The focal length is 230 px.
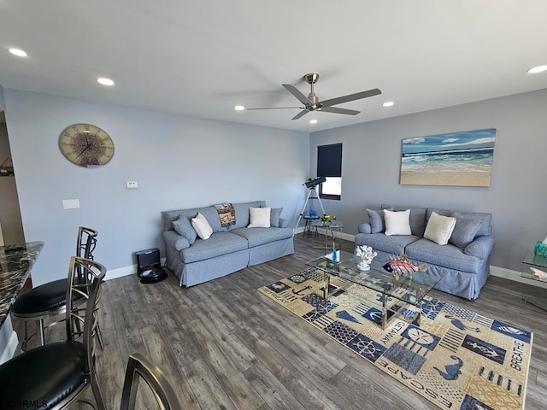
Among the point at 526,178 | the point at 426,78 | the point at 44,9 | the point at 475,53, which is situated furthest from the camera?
the point at 526,178

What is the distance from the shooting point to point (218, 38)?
175 centimetres

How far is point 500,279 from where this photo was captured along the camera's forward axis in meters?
3.26

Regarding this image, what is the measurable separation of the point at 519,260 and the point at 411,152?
2130 millimetres

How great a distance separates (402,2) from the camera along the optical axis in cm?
142

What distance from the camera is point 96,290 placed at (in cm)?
120

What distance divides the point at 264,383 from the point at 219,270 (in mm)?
1883

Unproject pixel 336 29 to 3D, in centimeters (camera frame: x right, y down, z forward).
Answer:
(45, -126, 167)

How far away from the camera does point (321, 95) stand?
3004 millimetres

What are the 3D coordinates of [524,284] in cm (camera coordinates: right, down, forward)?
(336, 106, 311)

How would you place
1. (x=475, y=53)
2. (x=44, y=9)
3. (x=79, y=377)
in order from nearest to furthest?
(x=79, y=377), (x=44, y=9), (x=475, y=53)

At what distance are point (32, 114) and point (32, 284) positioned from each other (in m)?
2.14

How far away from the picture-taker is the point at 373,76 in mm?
2451

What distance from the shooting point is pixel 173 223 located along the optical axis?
339 centimetres

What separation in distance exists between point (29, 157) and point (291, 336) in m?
3.66

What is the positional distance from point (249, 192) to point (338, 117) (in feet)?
7.42

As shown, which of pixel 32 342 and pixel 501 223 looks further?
pixel 501 223

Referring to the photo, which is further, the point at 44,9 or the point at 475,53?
the point at 475,53

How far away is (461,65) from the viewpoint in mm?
2221

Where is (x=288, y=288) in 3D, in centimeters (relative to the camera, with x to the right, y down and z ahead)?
(20, 111, 309)

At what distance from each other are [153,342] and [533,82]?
4.92 meters

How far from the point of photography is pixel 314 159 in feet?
19.0

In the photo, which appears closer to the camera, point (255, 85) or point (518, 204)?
point (255, 85)
